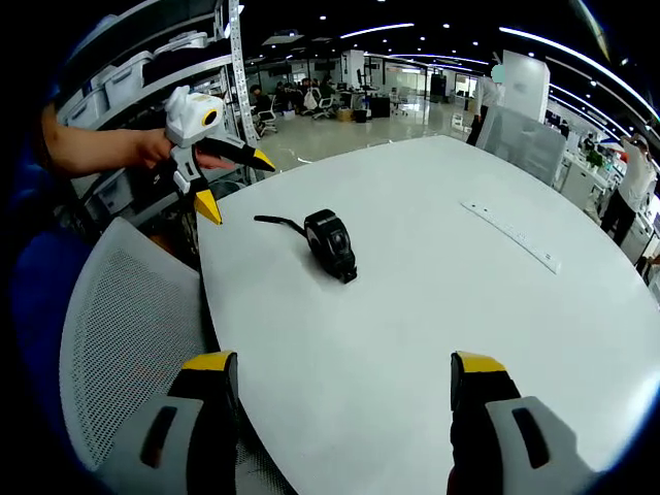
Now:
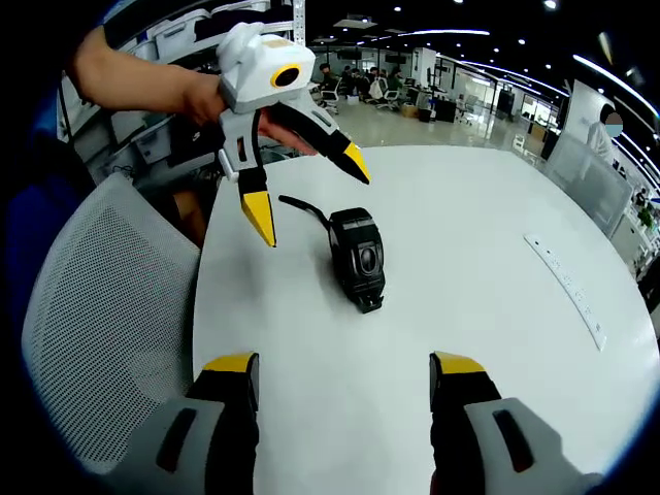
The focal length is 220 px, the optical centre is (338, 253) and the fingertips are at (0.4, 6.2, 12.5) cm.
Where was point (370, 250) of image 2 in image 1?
[339, 235]
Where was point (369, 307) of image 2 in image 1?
[348, 277]
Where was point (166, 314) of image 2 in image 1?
[186, 327]
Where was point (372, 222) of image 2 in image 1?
[336, 217]
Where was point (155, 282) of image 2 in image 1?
[169, 303]
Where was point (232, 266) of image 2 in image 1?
[230, 276]
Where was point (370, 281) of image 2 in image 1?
[344, 257]
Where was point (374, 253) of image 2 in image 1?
[343, 236]
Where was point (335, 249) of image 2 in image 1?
[314, 243]
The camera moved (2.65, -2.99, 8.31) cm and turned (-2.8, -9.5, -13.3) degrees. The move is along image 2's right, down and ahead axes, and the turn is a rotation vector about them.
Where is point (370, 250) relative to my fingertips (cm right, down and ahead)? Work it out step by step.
In image 1: (339, 235)
Lens distortion: small
With the camera's turn undone = (339, 235) rotated by (2.8, 9.5, 13.3) degrees = (381, 229)
Parallax in y = 229 - 250 = -21 px
Pixels from centre = 229 - 253 = -24 px
Depth = (focal length · move down - pixels from centre · move ahead) / parallax = (220 · (-2.99) - (-24) · 8.31) / (-21) = (-657.8 - (-199.44)) / (-21) = -458.36 / (-21) = 21.8 cm
Right of the camera = (x - centre x) · depth / focal length = (370 - 338) · 21.8 / 220 = 3.2 cm
Down from the camera = (y - centre y) · depth / focal length = (250 - 253) · 21.8 / 220 = -0.3 cm
From the fingertips = (right, down, depth) - fingertips = (3.2, -0.3, 21.8) - (0.4, 6.2, 12.5) = (2.8, -6.5, 9.3) cm
Between the fingers? no
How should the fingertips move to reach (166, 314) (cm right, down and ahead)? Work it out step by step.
In image 1: (186, 327)
Lens distortion: too large to triangulate
Depth ≈ 21.7 cm
Right of the camera ≈ -22.8 cm
Down from the camera ≈ 8.1 cm
From the fingertips = (right, down, depth) - fingertips = (-22.8, 8.1, 21.7) - (0.4, 6.2, 12.5) = (-23.2, 1.9, 9.2) cm
Between the fingers? no
